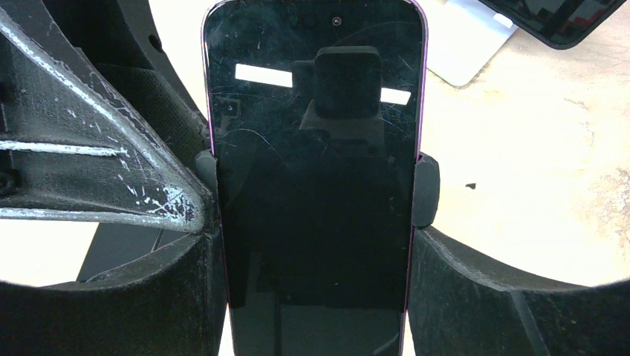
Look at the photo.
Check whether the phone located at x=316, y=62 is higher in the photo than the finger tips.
Yes.
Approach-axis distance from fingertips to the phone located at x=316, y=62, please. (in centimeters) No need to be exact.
About 1 centimeter, forward only.
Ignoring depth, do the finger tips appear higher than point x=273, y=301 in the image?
Yes.
